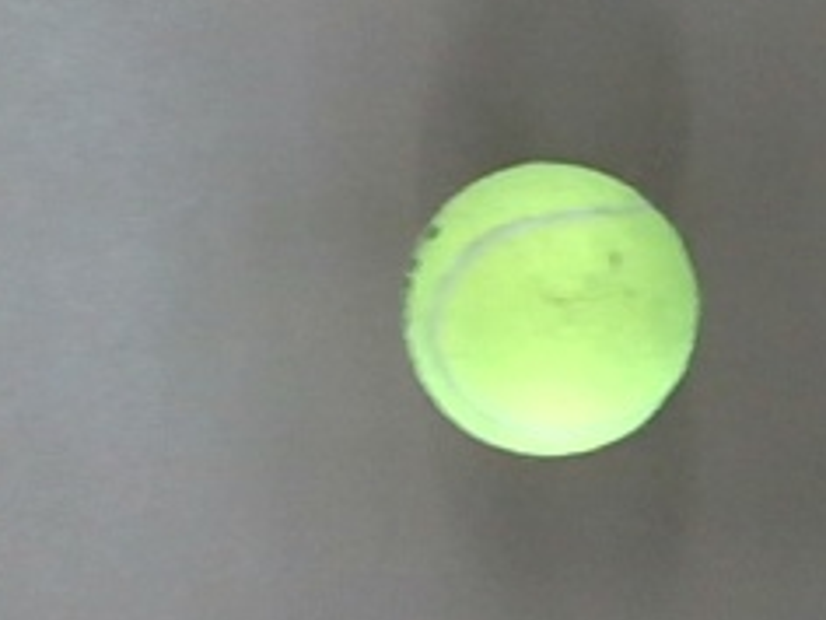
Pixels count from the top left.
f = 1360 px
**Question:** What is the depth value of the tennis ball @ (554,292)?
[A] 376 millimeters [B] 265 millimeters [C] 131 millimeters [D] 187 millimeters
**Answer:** B

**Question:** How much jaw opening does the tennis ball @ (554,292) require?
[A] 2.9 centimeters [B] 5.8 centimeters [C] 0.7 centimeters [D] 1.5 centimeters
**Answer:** B

